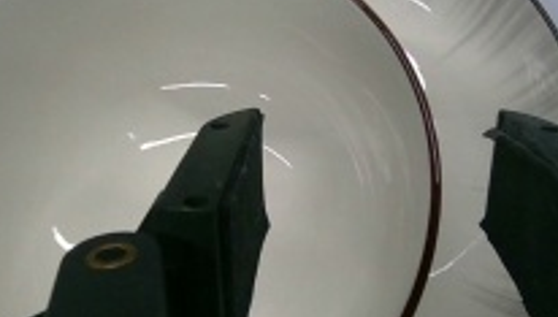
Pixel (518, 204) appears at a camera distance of 3.6 in.
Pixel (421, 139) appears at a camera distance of 4.4 in.
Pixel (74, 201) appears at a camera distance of 6.7 in.
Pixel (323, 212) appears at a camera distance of 7.0 in.
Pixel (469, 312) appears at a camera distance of 6.2 in.
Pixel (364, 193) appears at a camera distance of 6.8 in.
